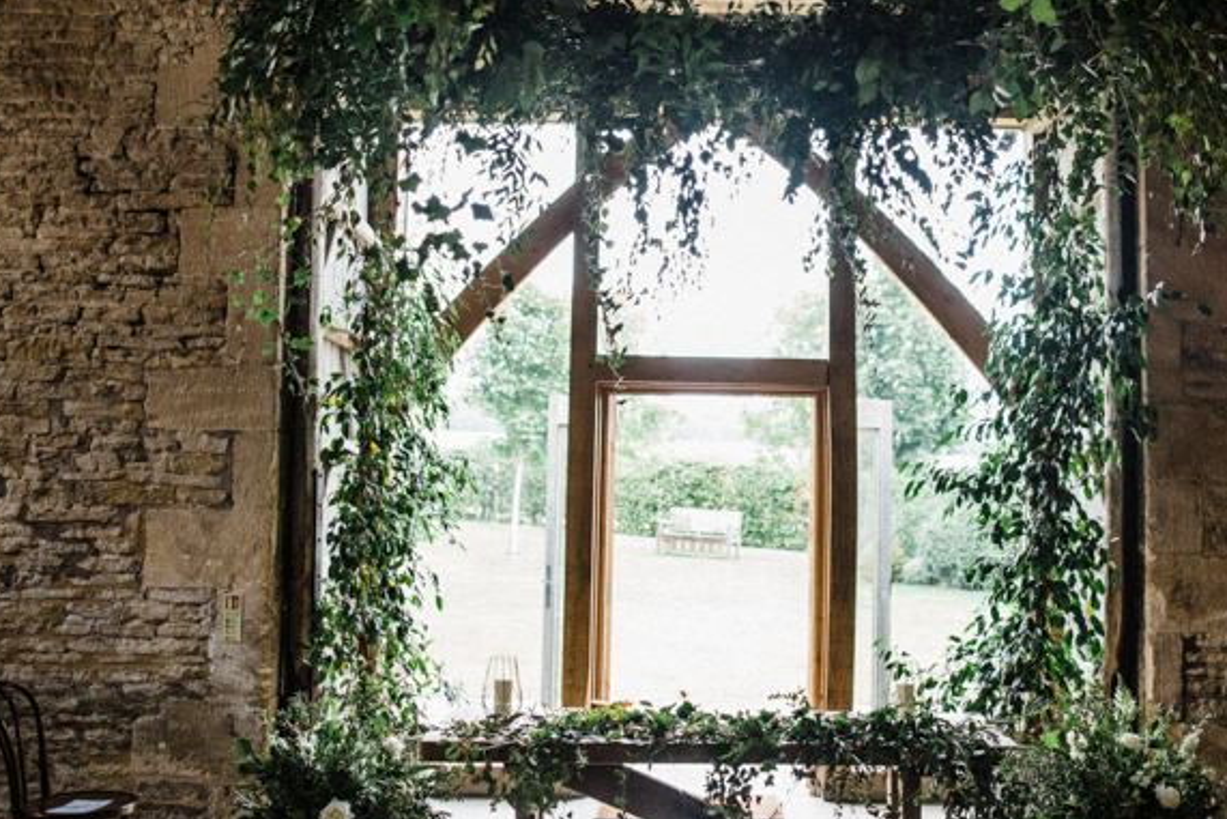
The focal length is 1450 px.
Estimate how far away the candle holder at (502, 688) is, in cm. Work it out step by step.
Endpoints: (502, 653), (502, 716)
Real span ≈ 21.7 cm
Apparent span = 716 - 653 = 63 px
Depth = focal length × real span / apparent span = 1450 × 21.7 / 63 = 499.4 cm
